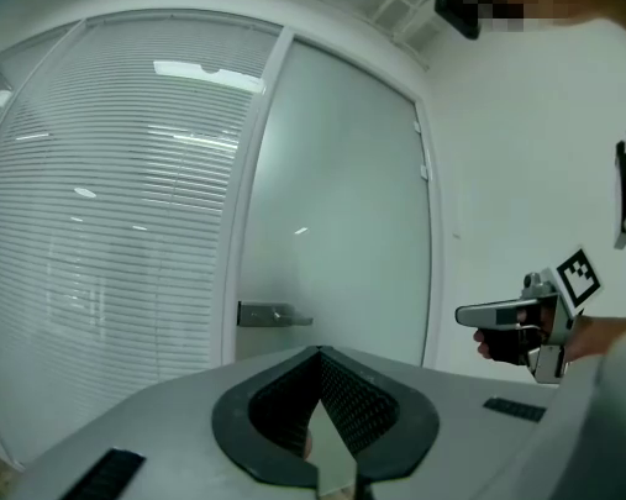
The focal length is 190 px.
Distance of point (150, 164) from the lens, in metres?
0.408 metres
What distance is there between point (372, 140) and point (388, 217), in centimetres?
36.7 centimetres
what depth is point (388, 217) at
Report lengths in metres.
0.765 metres
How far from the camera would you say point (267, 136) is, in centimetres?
57.5 centimetres
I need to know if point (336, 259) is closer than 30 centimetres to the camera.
no
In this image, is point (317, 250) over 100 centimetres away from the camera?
no
